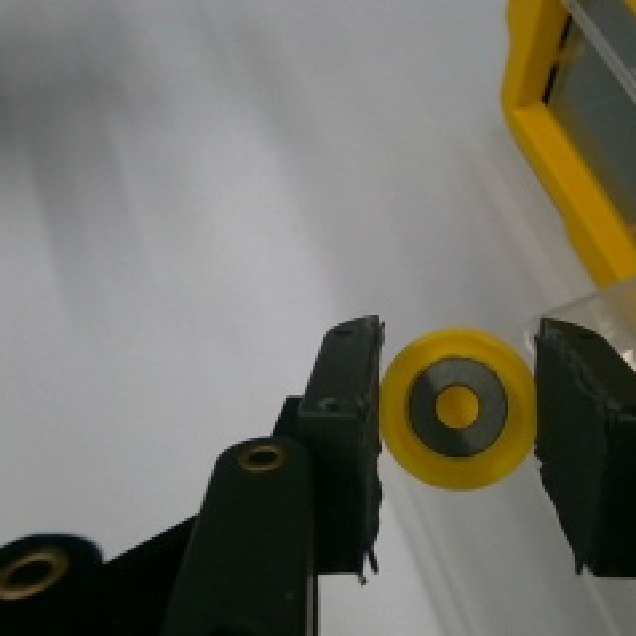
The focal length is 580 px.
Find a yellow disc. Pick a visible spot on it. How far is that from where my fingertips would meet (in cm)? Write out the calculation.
Where the fingertips would meet: pixel (446, 354), depth ≈ 11.2 cm
Yellow disc: pixel (468, 346), depth ≈ 8.7 cm
Forward = object depth − fingertip depth = 8.7 − 11.2 = -2.5 cm
Right of the fingertips ≈ 0.2 cm
Down from the fingertips ≈ -0.3 cm
Total distance = √(forward² + right² + down²) = √((-2.5)² + 0.2² + (-0.3)²) = 2.5 cm
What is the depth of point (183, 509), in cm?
23.9
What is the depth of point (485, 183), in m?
0.297
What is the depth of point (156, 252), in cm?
28.3
